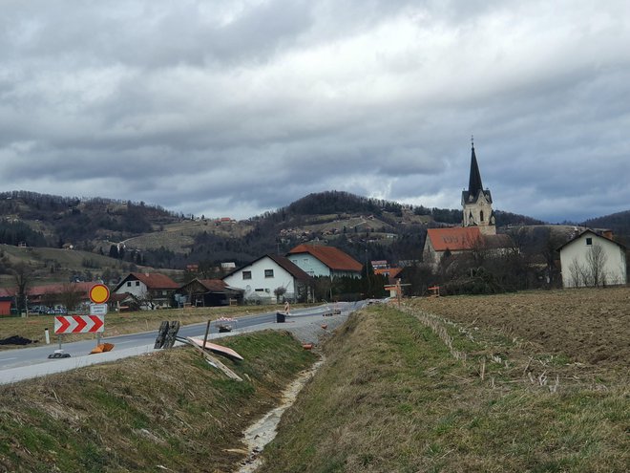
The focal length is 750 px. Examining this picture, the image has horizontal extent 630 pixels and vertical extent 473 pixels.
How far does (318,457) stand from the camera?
37.9 ft

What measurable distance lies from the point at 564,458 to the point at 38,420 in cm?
747

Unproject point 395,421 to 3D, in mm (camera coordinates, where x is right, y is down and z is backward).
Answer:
(1191, 2733, -11039)

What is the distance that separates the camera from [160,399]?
53.3 ft

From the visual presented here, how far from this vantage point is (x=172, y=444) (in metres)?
14.0

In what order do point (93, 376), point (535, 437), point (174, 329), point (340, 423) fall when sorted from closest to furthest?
point (535, 437), point (340, 423), point (93, 376), point (174, 329)

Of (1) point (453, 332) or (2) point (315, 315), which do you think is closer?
(1) point (453, 332)

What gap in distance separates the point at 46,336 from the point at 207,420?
2276cm

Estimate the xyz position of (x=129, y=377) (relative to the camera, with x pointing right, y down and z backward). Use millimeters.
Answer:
(-4049, 3081, -16312)

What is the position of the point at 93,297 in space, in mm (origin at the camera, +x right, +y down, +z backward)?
(-6463, 1779, -21781)

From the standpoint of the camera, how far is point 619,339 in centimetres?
1620

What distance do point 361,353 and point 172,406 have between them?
672cm

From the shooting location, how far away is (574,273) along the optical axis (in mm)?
77562

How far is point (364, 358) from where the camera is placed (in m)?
19.6

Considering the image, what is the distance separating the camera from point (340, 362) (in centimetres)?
2317

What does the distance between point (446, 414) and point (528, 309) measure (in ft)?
76.6

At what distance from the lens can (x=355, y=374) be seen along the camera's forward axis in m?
17.4

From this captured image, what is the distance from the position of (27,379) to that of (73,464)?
554 cm

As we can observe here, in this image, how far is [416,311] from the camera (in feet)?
141

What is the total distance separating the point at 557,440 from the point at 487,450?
2.59ft

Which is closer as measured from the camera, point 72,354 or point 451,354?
point 451,354

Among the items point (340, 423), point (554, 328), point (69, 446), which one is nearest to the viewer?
point (69, 446)

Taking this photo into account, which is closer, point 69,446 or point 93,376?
point 69,446
